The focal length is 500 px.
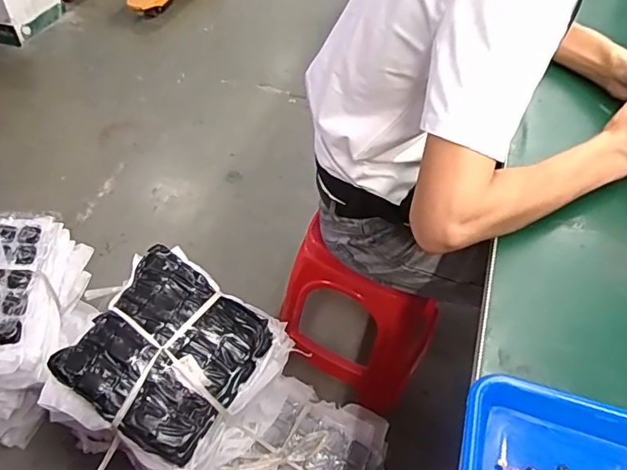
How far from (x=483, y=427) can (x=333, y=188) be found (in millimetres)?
462

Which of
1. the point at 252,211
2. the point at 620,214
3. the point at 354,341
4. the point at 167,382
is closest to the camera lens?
the point at 620,214

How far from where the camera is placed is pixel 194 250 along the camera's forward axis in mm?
1504

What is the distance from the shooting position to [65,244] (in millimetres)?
1050

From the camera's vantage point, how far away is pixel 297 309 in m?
1.100

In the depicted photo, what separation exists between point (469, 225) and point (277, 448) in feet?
1.822

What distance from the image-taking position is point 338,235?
851 mm

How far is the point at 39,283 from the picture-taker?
0.896 m

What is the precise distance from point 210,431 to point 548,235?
544 millimetres

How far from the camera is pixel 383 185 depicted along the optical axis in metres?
0.759

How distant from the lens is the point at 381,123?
68.7 cm

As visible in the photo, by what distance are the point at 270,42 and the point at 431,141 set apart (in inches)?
78.77

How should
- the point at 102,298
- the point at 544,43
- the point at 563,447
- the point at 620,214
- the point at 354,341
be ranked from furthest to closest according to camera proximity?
the point at 354,341 → the point at 102,298 → the point at 620,214 → the point at 544,43 → the point at 563,447

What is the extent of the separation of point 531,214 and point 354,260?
341mm

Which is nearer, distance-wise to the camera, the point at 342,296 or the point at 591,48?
the point at 591,48

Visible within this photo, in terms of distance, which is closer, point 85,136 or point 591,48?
point 591,48

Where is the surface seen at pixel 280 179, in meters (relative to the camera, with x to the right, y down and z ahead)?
(-0.123, -0.190, 1.721)

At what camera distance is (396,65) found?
63.3cm

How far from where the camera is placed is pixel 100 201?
1687mm

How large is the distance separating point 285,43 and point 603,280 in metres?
2.041

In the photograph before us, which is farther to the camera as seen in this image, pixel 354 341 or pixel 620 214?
pixel 354 341

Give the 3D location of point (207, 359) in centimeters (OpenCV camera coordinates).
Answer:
(-17.4, 20.4, 78.5)

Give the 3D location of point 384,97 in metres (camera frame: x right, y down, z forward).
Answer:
(0.089, -0.178, 0.669)
